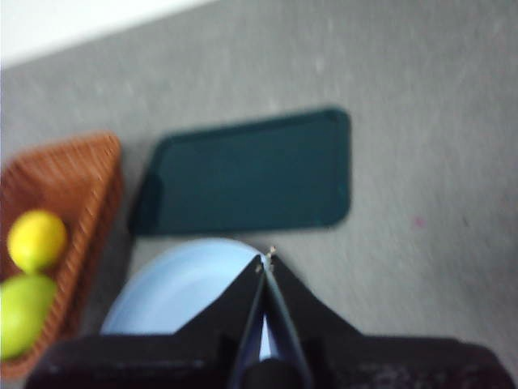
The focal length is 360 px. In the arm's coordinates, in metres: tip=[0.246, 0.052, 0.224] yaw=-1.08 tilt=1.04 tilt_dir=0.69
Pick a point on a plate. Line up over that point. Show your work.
Plate: pixel (179, 292)
Where the gripper would land: (348, 385)
Error right in the picture ≈ -0.160 m
Error up in the picture ≈ 0.090 m
Picture right, in the arm's axes = (cos(yaw), sin(yaw)) = (cos(-1.08), sin(-1.08)) = (0.471, -0.882)
Picture up, in the arm's axes = (-sin(yaw), cos(yaw)) = (0.882, 0.471)
Move = error right · picture right + error up · picture up = -0.160 · (0.471, -0.882) + 0.090 · (0.882, 0.471) = (0.004, 0.184) m
Goal = tip + move = (0.246, 0.052) + (0.004, 0.184) = (0.250, 0.236) m
Distance to move = √(0.004² + 0.184²) = 0.184 m
Lined up to begin with (within 0.02 m)? 0.184 ≥ 0.02, so no
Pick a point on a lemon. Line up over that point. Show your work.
Lemon: pixel (36, 240)
Where the gripper would land: (348, 385)
Error right in the picture ≈ -0.311 m
Error up in the picture ≈ 0.144 m
Picture right, in the arm's axes = (cos(yaw), sin(yaw)) = (cos(-1.08), sin(-1.08)) = (0.471, -0.882)
Picture up, in the arm's axes = (-sin(yaw), cos(yaw)) = (0.882, 0.471)
Move = error right · picture right + error up · picture up = -0.311 · (0.471, -0.882) + 0.144 · (0.882, 0.471) = (-0.019, 0.342) m
Goal = tip + move = (0.246, 0.052) + (-0.019, 0.342) = (0.227, 0.394) m
Distance to move = √((-0.019)² + 0.342²) = 0.343 m
Lined up to begin with (within 0.02 m)? 0.343 ≥ 0.02, so no
